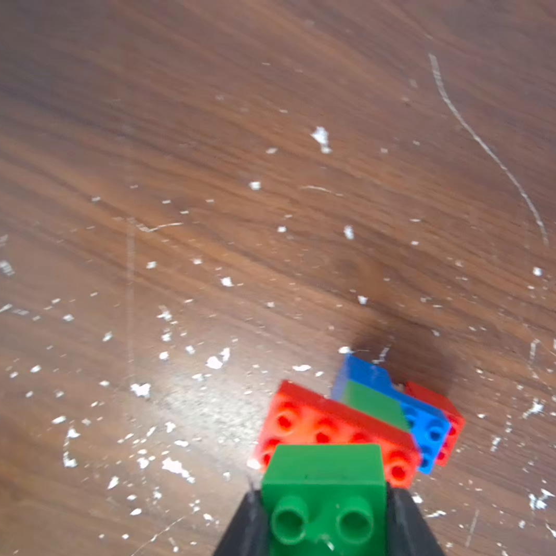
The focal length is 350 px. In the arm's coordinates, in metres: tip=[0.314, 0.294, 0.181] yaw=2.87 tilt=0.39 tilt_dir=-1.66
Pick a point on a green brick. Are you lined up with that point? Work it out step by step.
Green brick: at (324, 518)
Where the gripper would land: (318, 514)
Error right in the picture ≈ 0.002 m
Error up in the picture ≈ 0.006 m
Picture right, in the arm's axes = (cos(yaw), sin(yaw)) = (cos(2.87), sin(2.87)) = (-0.963, 0.268)
Picture up, in the arm's axes = (-sin(yaw), cos(yaw)) = (-0.268, -0.963)
Move = error right × picture right + error up × picture up = 0.002 × (-0.963, 0.268) + 0.006 × (-0.268, -0.963) = (-0.004, -0.005) m
New position = tip + move = (0.314, 0.294) + (-0.004, -0.005) = (0.310, 0.289) m
Length of the move = √((-0.004)² + (-0.005)²) = 0.006 m
Lined up (within 0.02 m)? 0.006 < 0.02, so yes
